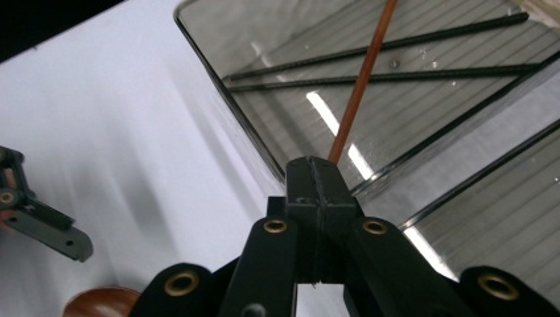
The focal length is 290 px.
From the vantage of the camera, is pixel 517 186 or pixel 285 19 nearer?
pixel 517 186

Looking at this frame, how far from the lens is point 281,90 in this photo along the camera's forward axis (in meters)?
0.23

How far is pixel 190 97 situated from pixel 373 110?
0.494ft

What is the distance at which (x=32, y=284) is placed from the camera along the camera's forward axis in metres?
0.20

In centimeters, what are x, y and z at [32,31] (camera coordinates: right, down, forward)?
(-26.9, -13.9, 31.0)

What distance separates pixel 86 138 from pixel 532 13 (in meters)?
0.38

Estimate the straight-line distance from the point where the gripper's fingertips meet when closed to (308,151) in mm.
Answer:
101

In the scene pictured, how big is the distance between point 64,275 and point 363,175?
0.23 meters

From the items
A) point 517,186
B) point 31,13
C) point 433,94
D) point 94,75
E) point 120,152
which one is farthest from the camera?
point 31,13

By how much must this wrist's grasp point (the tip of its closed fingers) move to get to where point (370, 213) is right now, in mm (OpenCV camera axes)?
(51, 30, 79)

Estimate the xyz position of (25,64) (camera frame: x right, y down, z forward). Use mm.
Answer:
(-256, -95, 288)

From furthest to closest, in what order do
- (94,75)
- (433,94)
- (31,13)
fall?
(31,13) → (94,75) → (433,94)

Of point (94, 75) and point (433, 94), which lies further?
point (94, 75)

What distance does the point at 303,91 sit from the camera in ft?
0.75

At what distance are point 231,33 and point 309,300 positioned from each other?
7.60 inches

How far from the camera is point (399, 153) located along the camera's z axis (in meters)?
0.20

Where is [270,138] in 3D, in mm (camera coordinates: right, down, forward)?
(-7, -16, 220)

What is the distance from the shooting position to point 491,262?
6.72 inches

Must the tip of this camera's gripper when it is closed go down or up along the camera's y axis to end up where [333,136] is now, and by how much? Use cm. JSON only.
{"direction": "up", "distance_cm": 2.3}

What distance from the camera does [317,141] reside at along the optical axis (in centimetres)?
21.4

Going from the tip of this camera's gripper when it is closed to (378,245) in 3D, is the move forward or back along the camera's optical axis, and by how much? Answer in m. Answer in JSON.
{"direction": "back", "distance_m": 0.048}

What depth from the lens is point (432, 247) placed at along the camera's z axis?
0.585 ft

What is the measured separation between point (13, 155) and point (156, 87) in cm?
12.5

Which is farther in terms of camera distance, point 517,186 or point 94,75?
point 94,75

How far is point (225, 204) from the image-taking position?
0.680 ft

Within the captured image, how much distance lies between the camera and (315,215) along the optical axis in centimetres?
7.7
